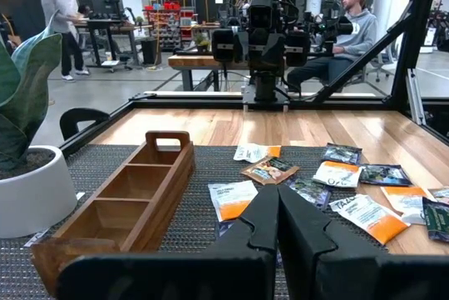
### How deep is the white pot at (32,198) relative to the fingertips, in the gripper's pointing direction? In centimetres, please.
about 16.7 centimetres

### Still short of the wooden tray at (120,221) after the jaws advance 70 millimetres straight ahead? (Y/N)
Y

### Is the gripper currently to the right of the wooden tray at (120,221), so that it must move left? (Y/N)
Y

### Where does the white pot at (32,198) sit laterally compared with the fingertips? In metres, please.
left: 0.264 metres

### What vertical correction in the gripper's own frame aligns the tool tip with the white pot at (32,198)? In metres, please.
down: 0.096 metres

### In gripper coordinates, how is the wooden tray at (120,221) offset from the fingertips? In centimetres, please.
left: 16.7 centimetres, down: 12.3 centimetres and forward: 16.5 centimetres

